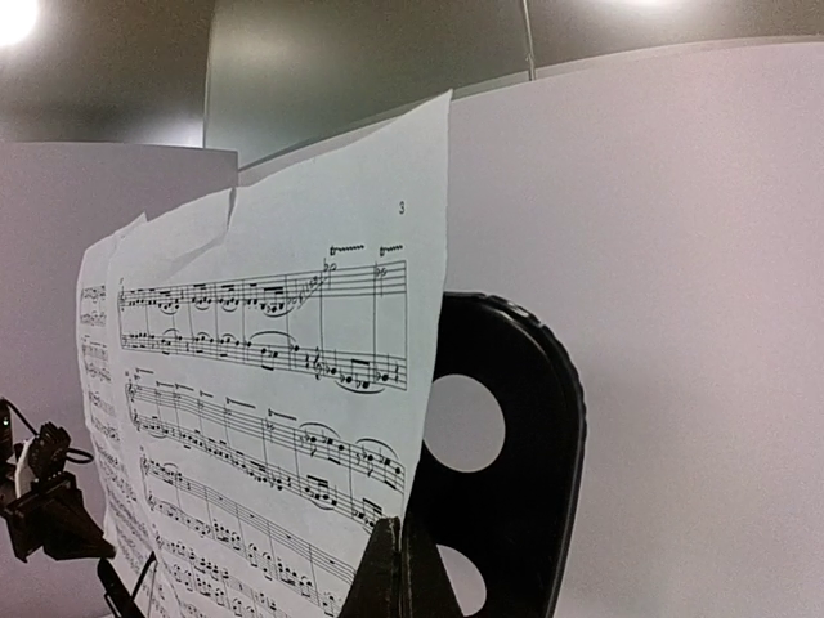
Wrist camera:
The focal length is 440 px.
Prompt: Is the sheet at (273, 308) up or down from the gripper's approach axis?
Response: Up

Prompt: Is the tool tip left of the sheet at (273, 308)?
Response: Nope

